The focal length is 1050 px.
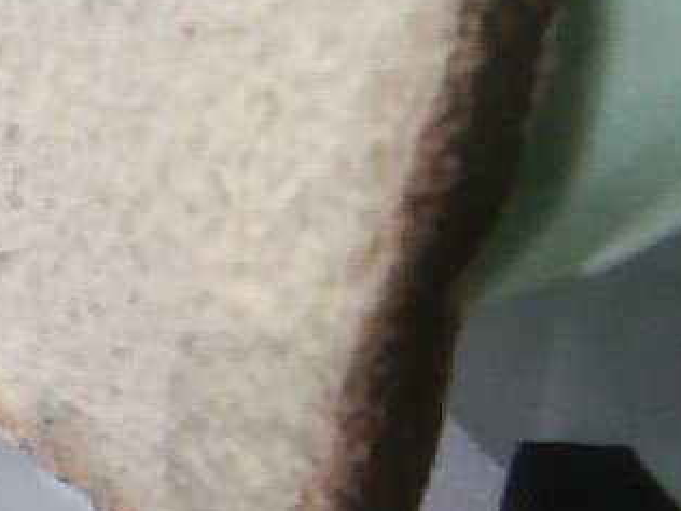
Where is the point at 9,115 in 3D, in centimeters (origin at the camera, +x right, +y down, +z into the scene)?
(-4.4, -1.9, 13.9)

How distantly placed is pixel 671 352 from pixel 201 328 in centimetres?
5.3

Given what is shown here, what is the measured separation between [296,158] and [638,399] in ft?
0.173

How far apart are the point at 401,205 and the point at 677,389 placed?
4.7 cm

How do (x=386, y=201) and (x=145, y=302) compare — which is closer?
(x=386, y=201)

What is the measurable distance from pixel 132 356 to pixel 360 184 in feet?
0.144

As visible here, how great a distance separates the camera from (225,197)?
11.3 centimetres

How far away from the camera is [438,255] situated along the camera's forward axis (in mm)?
100

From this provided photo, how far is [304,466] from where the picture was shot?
109 mm

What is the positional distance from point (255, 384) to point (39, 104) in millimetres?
49

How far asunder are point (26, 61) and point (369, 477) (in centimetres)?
7.0

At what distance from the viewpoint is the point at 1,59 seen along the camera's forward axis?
137mm

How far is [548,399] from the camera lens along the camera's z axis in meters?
0.137

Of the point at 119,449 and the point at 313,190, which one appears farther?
the point at 119,449

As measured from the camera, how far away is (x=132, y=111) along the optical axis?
122mm

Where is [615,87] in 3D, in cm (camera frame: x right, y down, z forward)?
(2.8, -1.7, 11.4)

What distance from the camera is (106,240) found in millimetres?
128

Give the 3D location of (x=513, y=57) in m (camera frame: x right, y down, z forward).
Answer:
(0.015, -0.017, 0.095)

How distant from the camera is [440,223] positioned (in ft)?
0.324

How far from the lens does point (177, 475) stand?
12.5cm
